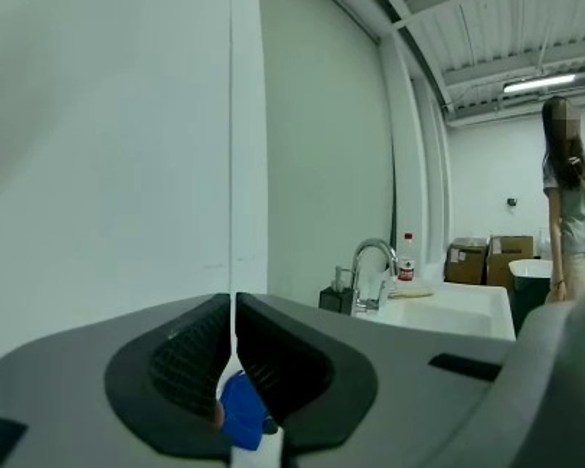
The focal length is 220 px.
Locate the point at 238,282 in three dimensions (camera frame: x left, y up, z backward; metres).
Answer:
(0.107, -0.103, -0.439)

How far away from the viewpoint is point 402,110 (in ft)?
5.735

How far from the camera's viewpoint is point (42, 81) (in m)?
0.127

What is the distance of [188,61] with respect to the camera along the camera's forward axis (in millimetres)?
292

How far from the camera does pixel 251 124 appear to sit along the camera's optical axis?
42.0cm

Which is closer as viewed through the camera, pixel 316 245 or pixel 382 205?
pixel 316 245

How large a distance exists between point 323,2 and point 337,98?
2.543 ft

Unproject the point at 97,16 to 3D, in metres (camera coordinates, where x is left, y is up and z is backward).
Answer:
(0.305, 0.358, -0.149)

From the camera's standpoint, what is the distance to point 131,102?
0.238 meters

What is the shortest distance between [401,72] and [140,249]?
7.862 ft

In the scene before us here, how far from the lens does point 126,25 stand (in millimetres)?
191

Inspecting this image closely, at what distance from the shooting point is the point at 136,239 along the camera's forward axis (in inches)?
11.11

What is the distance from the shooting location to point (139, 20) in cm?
20.5

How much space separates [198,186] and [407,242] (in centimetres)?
96.4

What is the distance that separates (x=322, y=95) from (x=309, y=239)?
0.714m

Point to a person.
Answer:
(566,189)

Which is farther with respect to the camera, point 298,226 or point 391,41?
point 391,41

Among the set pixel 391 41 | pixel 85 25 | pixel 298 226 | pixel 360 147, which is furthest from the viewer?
pixel 391 41
